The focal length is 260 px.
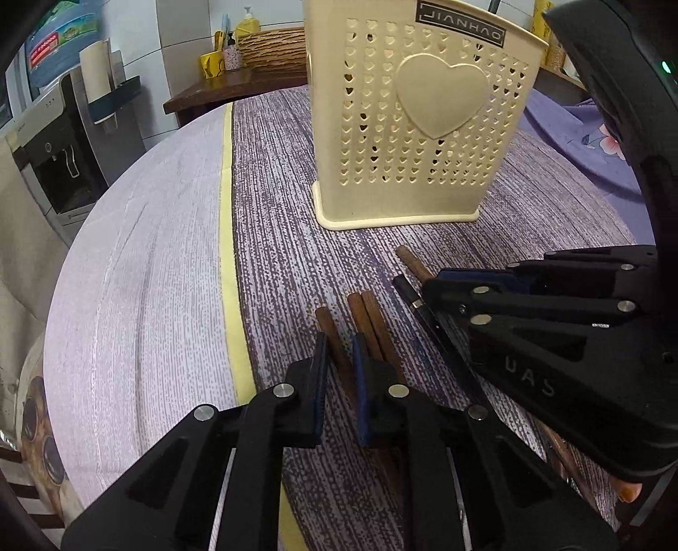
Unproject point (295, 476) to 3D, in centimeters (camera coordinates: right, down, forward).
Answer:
(-1.9, 9.1, 9.0)

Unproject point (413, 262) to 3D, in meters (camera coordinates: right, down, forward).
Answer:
(0.047, -0.007, 0.160)

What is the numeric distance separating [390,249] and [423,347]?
6.9 cm

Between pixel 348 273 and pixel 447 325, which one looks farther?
pixel 348 273

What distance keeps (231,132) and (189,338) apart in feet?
0.88

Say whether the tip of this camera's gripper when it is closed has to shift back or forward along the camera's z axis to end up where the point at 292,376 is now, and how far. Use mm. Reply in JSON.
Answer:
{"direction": "back", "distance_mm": 38}

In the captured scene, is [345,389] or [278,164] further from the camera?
[278,164]

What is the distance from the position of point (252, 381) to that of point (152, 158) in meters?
0.33

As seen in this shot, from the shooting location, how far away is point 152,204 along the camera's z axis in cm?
20.0

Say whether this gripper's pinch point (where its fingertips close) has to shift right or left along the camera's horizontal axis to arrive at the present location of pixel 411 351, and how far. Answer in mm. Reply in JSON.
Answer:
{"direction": "right", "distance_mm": 38}

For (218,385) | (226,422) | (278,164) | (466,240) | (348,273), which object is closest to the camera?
(226,422)

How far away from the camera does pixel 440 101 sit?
109mm

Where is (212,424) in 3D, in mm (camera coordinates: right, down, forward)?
(-37, 44, 61)

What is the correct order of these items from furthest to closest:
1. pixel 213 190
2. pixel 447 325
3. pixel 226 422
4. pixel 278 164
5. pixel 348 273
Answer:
pixel 278 164, pixel 213 190, pixel 348 273, pixel 447 325, pixel 226 422

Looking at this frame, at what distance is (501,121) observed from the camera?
0.12m

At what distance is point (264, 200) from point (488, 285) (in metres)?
0.17

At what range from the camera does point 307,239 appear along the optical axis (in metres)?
0.17

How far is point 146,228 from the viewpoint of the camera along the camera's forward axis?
18.1cm

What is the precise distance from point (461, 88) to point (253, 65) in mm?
741

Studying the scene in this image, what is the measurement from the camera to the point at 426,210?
18.0 cm

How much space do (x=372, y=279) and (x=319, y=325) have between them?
0.04m

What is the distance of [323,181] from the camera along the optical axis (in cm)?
15.3

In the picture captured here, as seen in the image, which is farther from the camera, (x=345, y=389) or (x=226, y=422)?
(x=345, y=389)

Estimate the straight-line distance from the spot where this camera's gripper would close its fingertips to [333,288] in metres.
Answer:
0.03

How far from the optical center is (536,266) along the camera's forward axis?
99mm

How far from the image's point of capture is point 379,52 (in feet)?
0.28

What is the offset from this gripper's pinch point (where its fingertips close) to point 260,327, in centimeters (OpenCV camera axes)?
(-4.2, -0.6, 0.4)
